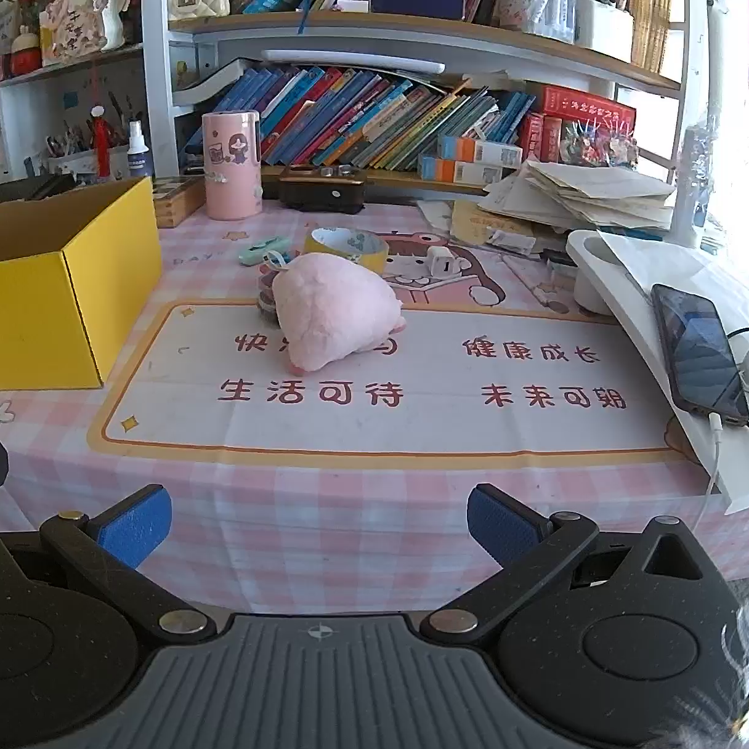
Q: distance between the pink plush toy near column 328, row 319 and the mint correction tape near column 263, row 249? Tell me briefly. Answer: Looks like 24.5 cm.
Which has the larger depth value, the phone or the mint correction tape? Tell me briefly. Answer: The mint correction tape.
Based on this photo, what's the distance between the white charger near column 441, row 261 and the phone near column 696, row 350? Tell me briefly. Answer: Somewhere around 28.6 cm.
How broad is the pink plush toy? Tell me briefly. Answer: Around 8.5 cm across.
